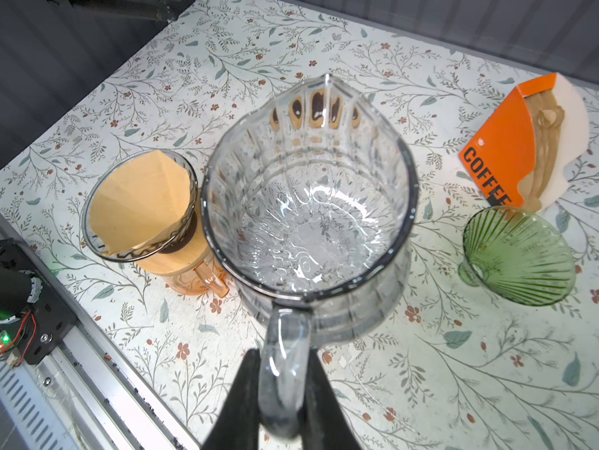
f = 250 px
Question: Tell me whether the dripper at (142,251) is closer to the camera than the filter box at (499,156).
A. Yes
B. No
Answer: A

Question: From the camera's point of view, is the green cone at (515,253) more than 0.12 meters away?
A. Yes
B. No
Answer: A

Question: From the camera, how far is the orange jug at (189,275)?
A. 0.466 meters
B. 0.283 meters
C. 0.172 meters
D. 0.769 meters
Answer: B

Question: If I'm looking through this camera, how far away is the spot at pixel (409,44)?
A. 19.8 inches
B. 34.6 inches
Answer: A

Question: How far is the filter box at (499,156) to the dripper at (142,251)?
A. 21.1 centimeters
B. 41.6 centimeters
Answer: B

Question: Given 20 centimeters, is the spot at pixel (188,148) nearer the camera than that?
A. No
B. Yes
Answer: A

